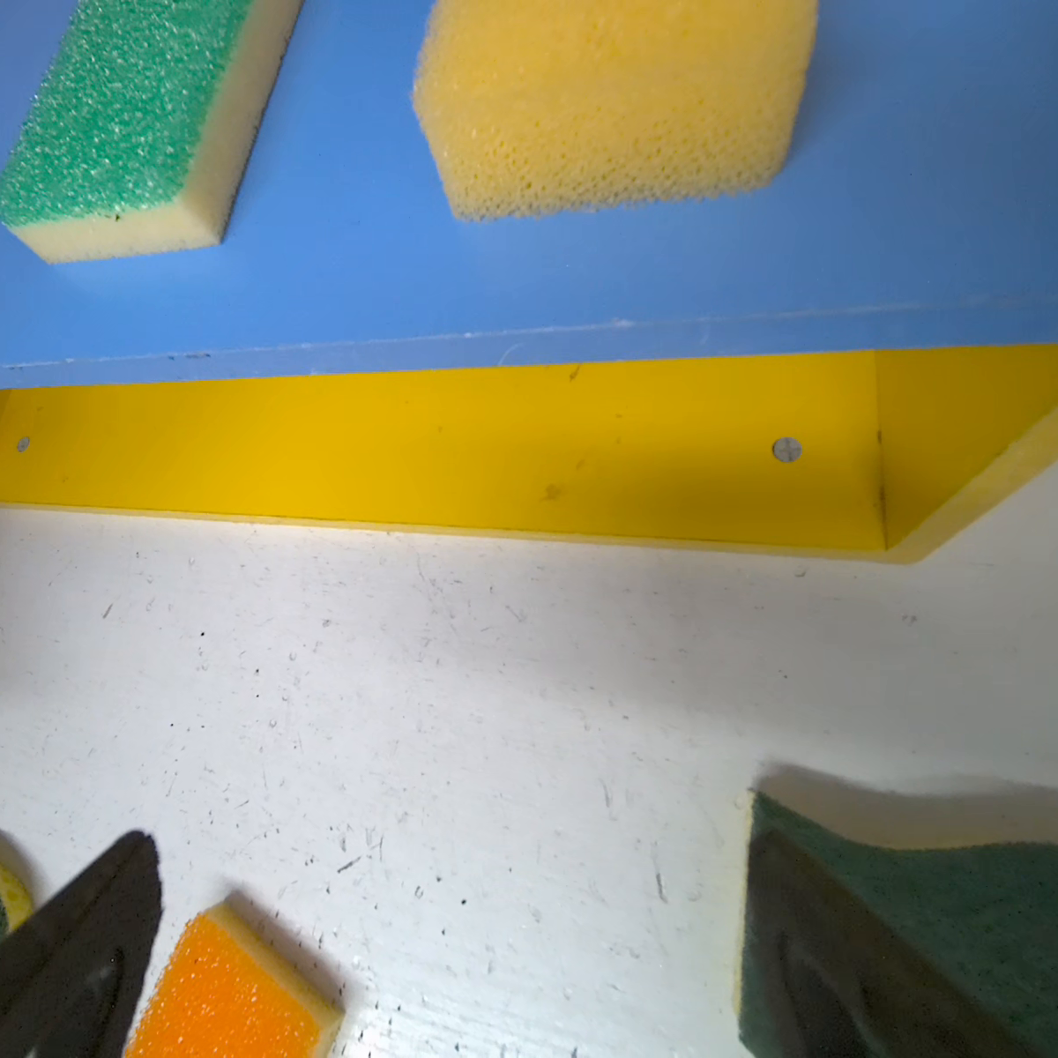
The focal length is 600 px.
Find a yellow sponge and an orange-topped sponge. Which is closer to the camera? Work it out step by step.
Yellow sponge: pixel (583, 104), depth ~ 10.8 cm
Orange-topped sponge: pixel (230, 1004), depth ~ 22.1 cm
Depths: 10.8 < 22.1
Closer to the camera: yellow sponge
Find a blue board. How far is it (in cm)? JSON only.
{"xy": [959, 214], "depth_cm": 10.1}
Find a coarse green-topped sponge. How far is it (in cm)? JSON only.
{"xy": [118, 182], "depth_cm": 15.4}
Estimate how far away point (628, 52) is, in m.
0.10
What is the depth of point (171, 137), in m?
0.15
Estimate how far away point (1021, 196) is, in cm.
9.9
